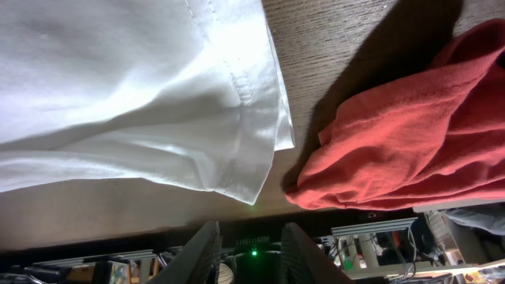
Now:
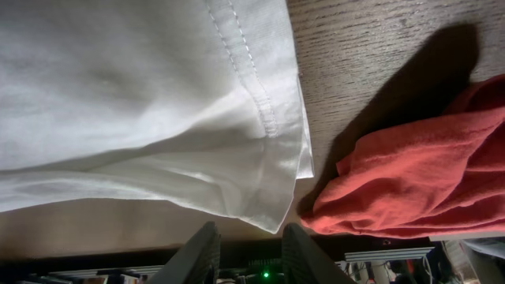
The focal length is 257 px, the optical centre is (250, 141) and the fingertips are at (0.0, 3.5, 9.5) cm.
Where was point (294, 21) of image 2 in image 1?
out of view
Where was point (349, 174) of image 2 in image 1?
[331, 143]
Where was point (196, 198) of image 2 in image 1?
[170, 172]
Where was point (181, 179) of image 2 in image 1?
[153, 153]
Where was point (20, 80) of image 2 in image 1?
out of view
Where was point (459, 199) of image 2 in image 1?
[441, 165]
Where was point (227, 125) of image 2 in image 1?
[197, 92]
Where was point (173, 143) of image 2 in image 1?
[142, 114]
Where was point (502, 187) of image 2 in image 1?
[483, 149]
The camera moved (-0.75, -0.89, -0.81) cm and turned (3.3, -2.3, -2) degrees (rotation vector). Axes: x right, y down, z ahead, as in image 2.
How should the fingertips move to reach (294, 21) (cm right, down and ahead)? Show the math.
Match in image 1: out of view, so can't triangulate
Estimated depth ≈ 9.7 cm
Right of the camera = (x − centre x) × depth / focal length = (294 − 250) × 9.7 / 257 = 1.7 cm
Down from the camera = (y − centre y) × depth / focal length = (21 − 141) × 9.7 / 257 = -4.5 cm
Offset = (right, down, depth) − fingertips = (1.7, -4.5, 9.7) − (0.0, 3.5, 9.5) = (1.7, -8.0, 0.2) cm
Would closing now pinch that exact spot? no
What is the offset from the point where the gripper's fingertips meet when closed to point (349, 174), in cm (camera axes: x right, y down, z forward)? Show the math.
Match in image 1: (331, 143)
Lens distortion: small
Without the rotation = (331, 143) rotated by (-3.3, 2.3, 2) degrees = (342, 161)
Disparity in y = 161 − 174 = -13 px
Pixels from centre = 161 − 141 = 20 px
Depth = (focal length × move down − pixels from centre × move ahead) / disparity = (257 × (-0.89) − 20 × (-0.81)) / (-13) = (-228.73 − (-16.2)) / (-13) = -212.53 / (-13) = 16.3 cm
Right of the camera = (x − centre x) × depth / focal length = (349 − 250) × 16.3 / 257 = 6.3 cm
Down from the camera = (y − centre y) × depth / focal length = (174 − 141) × 16.3 / 257 = 2.1 cm
Offset = (right, down, depth) − fingertips = (6.3, 2.1, 16.3) − (0.0, 3.5, 9.5) = (6.3, -1.4, 6.8) cm
Would closing now pinch that exact spot? no
